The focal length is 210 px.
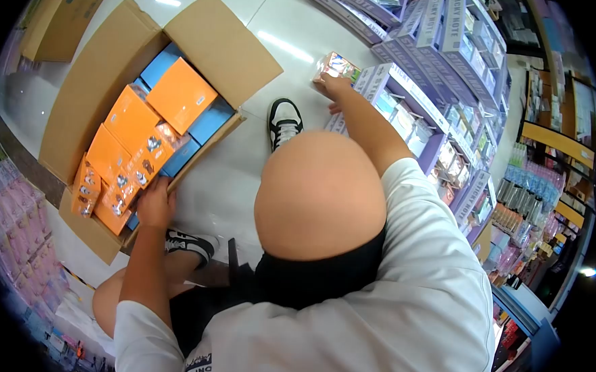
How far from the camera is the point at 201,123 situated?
42.5 cm

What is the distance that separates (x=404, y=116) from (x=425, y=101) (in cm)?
9.2

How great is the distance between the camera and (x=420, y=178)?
265 millimetres

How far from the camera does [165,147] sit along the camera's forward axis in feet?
1.03

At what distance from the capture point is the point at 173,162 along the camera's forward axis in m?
0.44

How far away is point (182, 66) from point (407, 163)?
0.44m

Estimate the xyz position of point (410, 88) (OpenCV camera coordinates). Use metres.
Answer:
(0.320, -0.272, 0.476)

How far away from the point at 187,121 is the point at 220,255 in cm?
57.2

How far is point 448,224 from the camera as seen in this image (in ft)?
0.62

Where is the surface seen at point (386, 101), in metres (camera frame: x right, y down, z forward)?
(0.268, -0.253, 0.548)

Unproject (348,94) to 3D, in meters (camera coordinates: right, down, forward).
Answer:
(0.112, -0.199, 0.412)

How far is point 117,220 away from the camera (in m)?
0.39

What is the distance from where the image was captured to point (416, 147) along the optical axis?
622 millimetres

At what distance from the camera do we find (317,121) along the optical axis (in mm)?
695

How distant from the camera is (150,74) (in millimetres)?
342

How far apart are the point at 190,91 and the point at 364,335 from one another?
0.46 m

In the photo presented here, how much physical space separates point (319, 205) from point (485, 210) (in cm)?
105.7

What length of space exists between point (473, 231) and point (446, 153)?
1.932ft
